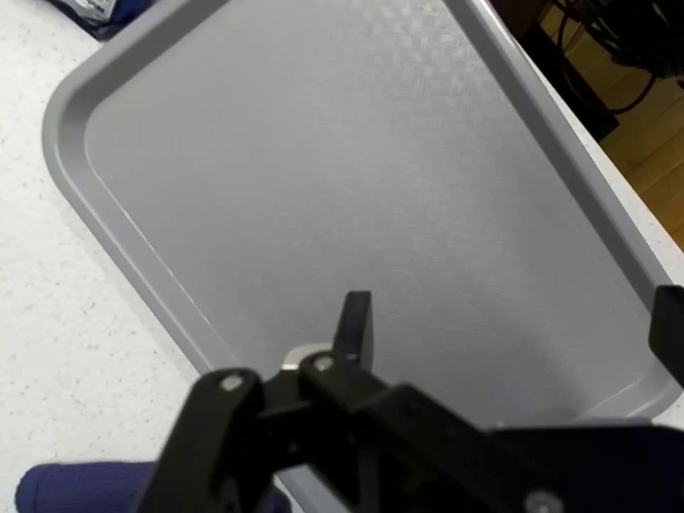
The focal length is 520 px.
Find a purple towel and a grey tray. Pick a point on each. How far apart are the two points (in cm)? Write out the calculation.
Purple towel: at (85, 486), depth ≈ 38.4 cm
Grey tray: at (313, 148), depth ≈ 35.8 cm
Offset in the image plane ≈ 30.0 cm
Depth offset = 38.4 - 35.8 = 2.6 cm
Straight-line distance = √(offset in the image plane² + depth offset²) = √(30.0² + 2.6²) = 30.1 cm
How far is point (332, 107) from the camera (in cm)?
35.4
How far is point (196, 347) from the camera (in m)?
0.368
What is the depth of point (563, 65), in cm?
111.3
